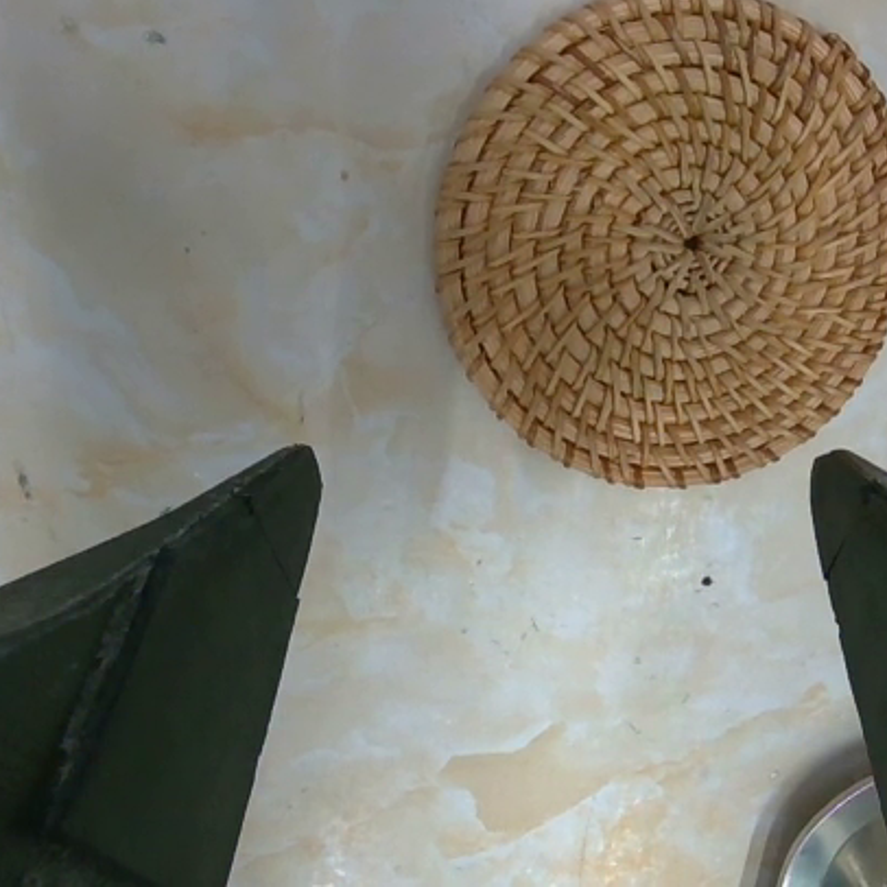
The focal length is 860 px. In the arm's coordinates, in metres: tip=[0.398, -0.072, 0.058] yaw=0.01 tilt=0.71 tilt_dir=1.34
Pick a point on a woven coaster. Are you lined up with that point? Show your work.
Woven coaster: pixel (671, 208)
Going straight down, the gripper lands at: (533, 422)
Offset right in the picture ≈ 0.030 m
Offset up in the picture ≈ 0.046 m
Picture right, in the arm's axes = (cos(yaw), sin(yaw)) = (cos(0.01), sin(0.01)) = (1.000, 0.010)
Picture up, in the arm's axes = (-sin(yaw), cos(yaw)) = (-0.010, 1.000)
Move = offset right × picture right + offset up × picture up = 0.030 × (1.000, 0.010) + 0.046 × (-0.010, 1.000) = (0.030, 0.046) m
New position = tip + move = (0.398, -0.072) + (0.030, 0.046) = (0.428, -0.026) m
Distance to move = √(0.030² + 0.046²) = 0.055 m
Lined up (within 0.02 m)? 0.055 ≥ 0.02, so no
